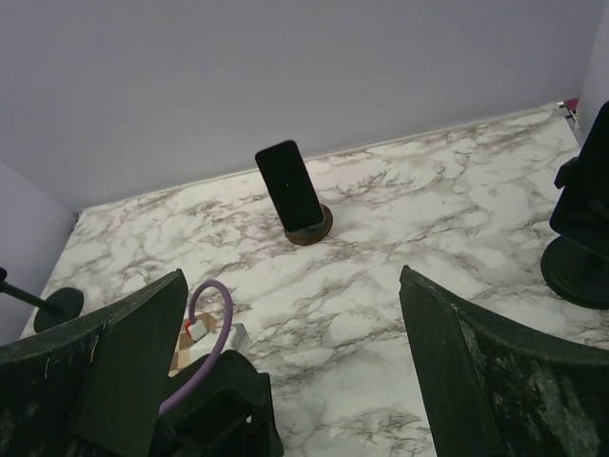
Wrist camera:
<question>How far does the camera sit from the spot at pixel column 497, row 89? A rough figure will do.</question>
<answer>The camera is 26 inches from the spot at pixel column 497, row 89.</answer>
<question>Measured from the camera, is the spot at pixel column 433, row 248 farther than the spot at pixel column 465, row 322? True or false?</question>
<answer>true</answer>
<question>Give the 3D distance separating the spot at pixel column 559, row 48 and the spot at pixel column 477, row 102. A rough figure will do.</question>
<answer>They're about 6 inches apart.</answer>
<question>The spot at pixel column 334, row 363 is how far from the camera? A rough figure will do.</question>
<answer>The spot at pixel column 334, row 363 sits about 21 inches away.</answer>
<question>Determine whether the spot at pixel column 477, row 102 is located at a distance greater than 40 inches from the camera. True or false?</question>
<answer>false</answer>
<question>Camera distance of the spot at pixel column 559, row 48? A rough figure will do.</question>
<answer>Approximately 23 inches.</answer>
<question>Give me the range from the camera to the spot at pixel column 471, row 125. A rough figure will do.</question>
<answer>Estimated at 28 inches.</answer>
